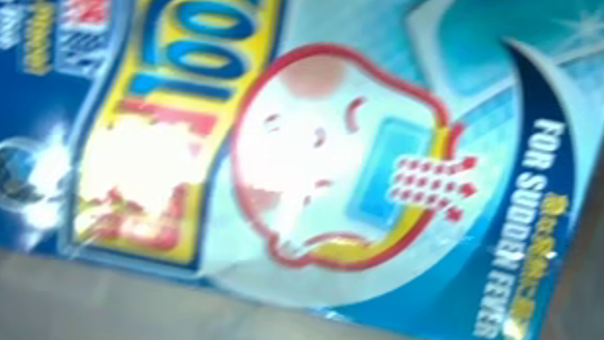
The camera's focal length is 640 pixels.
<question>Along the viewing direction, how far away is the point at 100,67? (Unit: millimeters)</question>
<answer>158</answer>
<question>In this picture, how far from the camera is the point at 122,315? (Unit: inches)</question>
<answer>8.7</answer>
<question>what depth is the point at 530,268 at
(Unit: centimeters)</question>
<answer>16.8</answer>
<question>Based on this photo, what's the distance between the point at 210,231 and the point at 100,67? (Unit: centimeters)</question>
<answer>5.2</answer>
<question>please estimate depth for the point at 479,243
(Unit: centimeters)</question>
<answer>16.6</answer>
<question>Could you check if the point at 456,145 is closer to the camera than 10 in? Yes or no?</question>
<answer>yes</answer>
